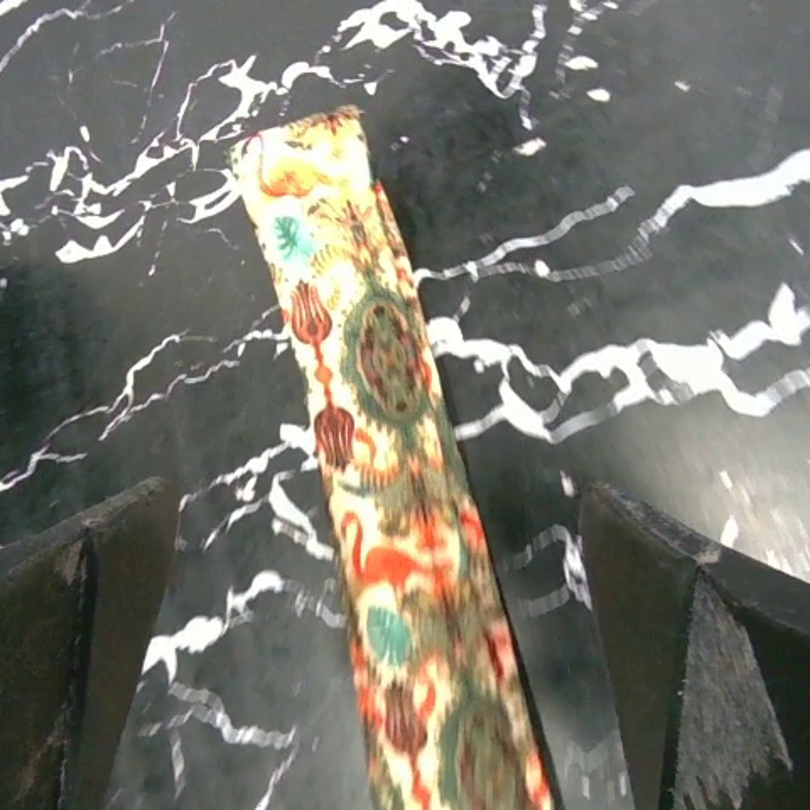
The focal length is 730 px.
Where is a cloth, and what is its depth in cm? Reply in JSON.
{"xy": [454, 758], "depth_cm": 17.8}
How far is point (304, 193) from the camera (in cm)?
19.9
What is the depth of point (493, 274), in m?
0.21
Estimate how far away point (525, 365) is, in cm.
20.3
